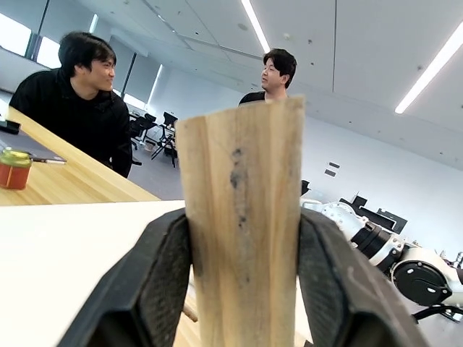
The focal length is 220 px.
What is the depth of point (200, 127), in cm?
7.5
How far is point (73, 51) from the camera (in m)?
0.92
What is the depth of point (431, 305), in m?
0.29
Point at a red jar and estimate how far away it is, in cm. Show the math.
Position in the image: (15, 162)
Edges: (15, 150), (15, 189)
Span in the image = 189 - 150 = 39 px
Physical span: about 7.4 cm
Depth = focal length * physical span / span in the image = 220 * 7.4 / 39 = 41.7 cm
